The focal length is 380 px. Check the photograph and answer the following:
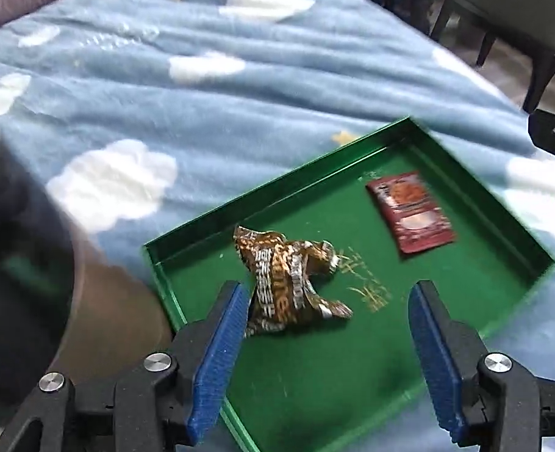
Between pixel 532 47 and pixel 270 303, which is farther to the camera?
pixel 532 47

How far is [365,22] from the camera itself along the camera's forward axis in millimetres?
552

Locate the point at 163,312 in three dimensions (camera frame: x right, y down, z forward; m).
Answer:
(-0.089, 0.068, 0.279)

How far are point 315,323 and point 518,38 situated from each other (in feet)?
3.014

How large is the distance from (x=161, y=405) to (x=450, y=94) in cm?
48.5

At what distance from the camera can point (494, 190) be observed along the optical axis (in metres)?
0.343

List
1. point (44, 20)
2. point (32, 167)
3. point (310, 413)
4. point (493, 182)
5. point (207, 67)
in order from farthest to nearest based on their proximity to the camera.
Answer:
point (44, 20), point (207, 67), point (32, 167), point (493, 182), point (310, 413)

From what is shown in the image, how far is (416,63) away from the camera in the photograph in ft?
1.555

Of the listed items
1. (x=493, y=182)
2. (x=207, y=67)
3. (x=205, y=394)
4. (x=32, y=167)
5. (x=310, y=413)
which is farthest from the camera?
(x=207, y=67)

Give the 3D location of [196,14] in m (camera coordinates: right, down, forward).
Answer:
(-0.159, -0.381, 0.599)

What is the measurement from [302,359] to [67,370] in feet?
0.590

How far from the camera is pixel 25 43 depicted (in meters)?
0.619

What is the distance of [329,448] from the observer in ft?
0.717

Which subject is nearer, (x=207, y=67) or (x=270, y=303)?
(x=270, y=303)

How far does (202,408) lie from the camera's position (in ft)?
0.253

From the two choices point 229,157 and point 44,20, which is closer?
point 229,157

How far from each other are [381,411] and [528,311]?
0.162m

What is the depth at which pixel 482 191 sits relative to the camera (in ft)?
1.046

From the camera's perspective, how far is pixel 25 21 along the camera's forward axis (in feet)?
2.315

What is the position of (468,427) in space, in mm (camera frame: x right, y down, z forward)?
(38, 43, 63)

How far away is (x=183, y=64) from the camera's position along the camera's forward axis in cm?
49.2

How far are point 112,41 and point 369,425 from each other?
0.673 metres

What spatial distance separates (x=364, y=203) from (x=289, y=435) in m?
0.220
